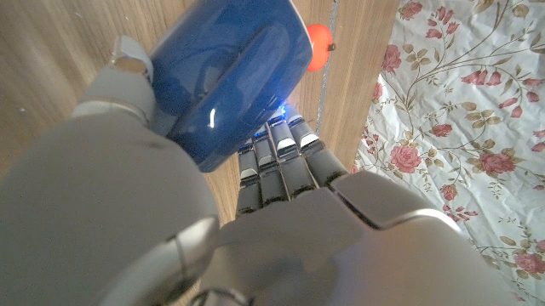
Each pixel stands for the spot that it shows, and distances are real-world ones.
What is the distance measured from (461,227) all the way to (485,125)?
0.281m

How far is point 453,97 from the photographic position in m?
0.441

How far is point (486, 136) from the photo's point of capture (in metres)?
0.427

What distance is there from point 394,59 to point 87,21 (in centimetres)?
61.0

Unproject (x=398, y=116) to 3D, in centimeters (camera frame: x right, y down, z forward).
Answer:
(38.1, -11.0, 55.5)

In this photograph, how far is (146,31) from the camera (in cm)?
17.7

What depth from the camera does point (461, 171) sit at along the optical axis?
0.495 metres

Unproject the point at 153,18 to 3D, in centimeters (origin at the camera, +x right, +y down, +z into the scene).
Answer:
(-10.6, -11.9, 17.7)

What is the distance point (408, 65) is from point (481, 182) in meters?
0.324

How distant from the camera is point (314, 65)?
0.275 meters

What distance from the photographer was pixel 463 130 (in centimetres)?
45.4

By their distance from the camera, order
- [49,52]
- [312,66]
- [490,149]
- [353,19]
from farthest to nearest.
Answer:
1. [490,149]
2. [353,19]
3. [312,66]
4. [49,52]

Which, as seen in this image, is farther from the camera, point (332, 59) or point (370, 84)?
point (370, 84)

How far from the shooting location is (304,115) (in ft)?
1.284

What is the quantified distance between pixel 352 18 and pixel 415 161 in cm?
42.9

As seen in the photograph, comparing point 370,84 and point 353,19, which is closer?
point 353,19

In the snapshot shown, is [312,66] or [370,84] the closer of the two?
[312,66]

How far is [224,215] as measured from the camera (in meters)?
0.353

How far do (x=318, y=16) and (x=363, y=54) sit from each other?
0.647 feet

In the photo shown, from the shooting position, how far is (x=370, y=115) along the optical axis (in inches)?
24.12

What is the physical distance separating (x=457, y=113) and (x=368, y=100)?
0.201 metres

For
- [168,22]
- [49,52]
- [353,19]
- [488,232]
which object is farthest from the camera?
[488,232]

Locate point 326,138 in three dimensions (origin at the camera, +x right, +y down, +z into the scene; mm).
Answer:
(151, -46, 494)
